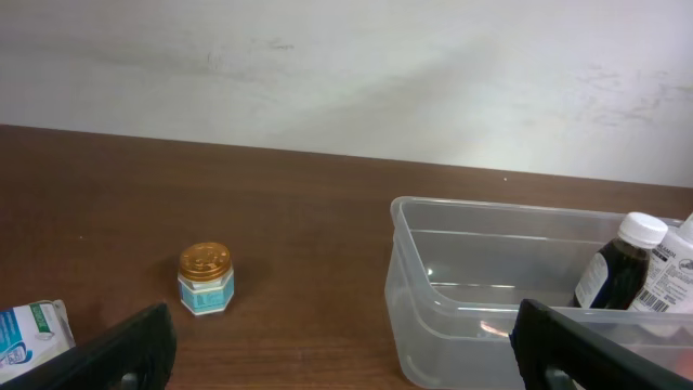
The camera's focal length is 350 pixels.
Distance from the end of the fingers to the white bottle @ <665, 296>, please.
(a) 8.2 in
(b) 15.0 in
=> (b) 15.0 in
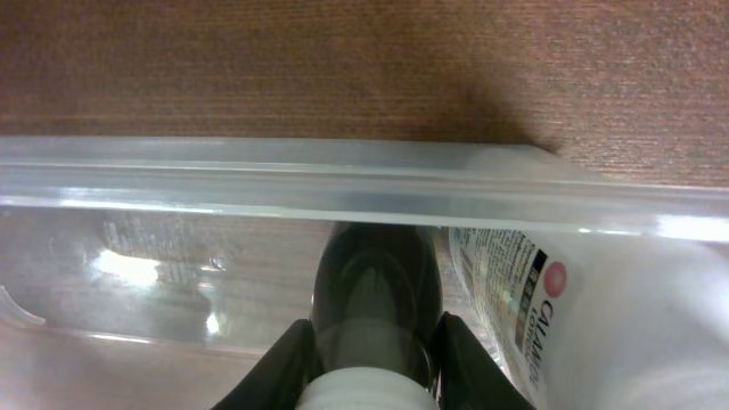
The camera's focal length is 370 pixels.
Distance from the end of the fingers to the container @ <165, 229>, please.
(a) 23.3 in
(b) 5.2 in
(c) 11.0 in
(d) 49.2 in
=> (b) 5.2 in
